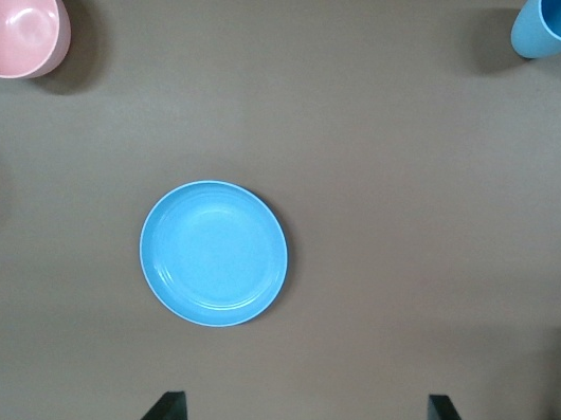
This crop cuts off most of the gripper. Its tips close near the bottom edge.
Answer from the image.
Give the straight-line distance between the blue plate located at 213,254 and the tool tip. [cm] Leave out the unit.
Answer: 43.4
